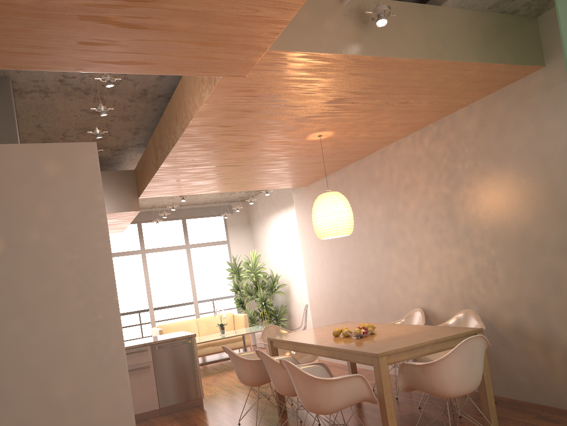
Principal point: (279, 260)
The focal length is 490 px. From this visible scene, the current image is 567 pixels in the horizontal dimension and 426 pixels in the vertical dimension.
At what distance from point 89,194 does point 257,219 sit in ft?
30.1

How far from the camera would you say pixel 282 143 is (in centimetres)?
502

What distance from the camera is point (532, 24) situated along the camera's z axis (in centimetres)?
387

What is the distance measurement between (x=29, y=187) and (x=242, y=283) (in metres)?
9.00

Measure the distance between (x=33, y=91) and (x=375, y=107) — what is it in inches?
119

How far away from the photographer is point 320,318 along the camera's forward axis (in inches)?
309

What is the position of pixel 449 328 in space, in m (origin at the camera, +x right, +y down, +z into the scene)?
(1.44, 0.57, 4.14)

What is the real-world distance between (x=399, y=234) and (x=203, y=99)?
10.1 ft

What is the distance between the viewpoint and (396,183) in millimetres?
5720

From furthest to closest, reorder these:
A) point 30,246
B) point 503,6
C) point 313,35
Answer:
point 503,6 > point 313,35 > point 30,246

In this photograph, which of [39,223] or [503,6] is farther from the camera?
[503,6]

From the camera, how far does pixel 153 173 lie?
5.56m

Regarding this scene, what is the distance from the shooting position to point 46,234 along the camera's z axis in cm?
237

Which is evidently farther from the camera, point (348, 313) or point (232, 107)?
point (348, 313)

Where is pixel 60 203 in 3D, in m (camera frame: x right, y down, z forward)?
(-1.08, -0.28, 2.41)

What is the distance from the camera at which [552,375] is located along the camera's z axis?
417 cm

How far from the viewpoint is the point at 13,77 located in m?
4.03

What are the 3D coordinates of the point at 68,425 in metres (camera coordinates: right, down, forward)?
(-1.01, 0.79, 2.34)

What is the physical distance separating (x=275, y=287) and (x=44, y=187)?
8.27 m

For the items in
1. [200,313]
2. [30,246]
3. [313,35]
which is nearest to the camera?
[30,246]

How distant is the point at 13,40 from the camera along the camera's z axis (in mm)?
2082

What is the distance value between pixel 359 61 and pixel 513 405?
326 centimetres
